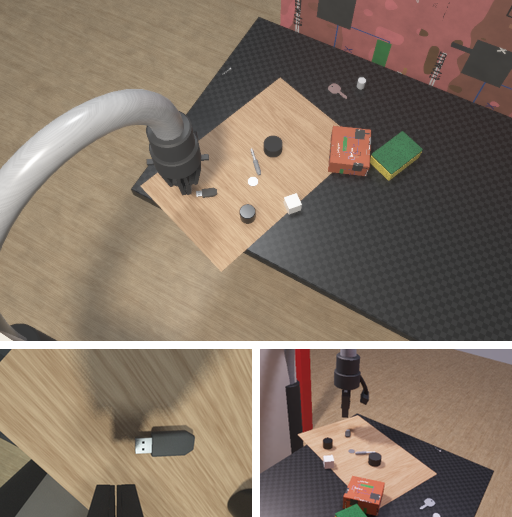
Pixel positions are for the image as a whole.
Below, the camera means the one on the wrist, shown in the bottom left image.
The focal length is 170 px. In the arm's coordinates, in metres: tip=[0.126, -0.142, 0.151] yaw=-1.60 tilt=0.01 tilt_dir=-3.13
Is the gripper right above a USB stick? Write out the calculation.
USB stick: at (165, 443)
Spot straight below the gripper: (116, 458)
Error right in the image ≈ 0.035 m
Error up in the image ≈ 0.015 m
Image right, in the arm's axes = (cos(yaw), sin(yaw)) = (cos(-1.60), sin(-1.60)) = (-0.029, -1.000)
Image up, in the arm's axes = (-sin(yaw), cos(yaw)) = (1.000, -0.029)
Move = error right × image right + error up × image up = 0.035 × (-0.029, -1.000) + 0.015 × (1.000, -0.029) = (0.014, -0.035) m
Goal = tip + move = (0.126, -0.142) + (0.014, -0.035) = (0.140, -0.177) m
Distance to move = √(0.014² + (-0.035)²) = 0.038 m
Lined up (within 0.02 m)? 0.038 ≥ 0.02, so no
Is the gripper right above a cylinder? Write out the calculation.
Cylinder: at (247, 511)
Spot straight below the gripper: (116, 458)
Error right in the image ≈ 0.100 m
Error up in the image ≈ -0.037 m
Image right, in the arm's axes = (cos(yaw), sin(yaw)) = (cos(-1.60), sin(-1.60)) = (-0.029, -1.000)
Image up, in the arm's axes = (-sin(yaw), cos(yaw)) = (1.000, -0.029)
Move = error right × image right + error up × image up = 0.100 × (-0.029, -1.000) + (-0.037) × (1.000, -0.029) = (-0.040, -0.099) m
Goal = tip + move = (0.126, -0.142) + (-0.040, -0.099) = (0.086, -0.241) m
Distance to move = √((-0.040)² + (-0.099)²) = 0.107 m
Lined up (within 0.02 m)? 0.107 ≥ 0.02, so no
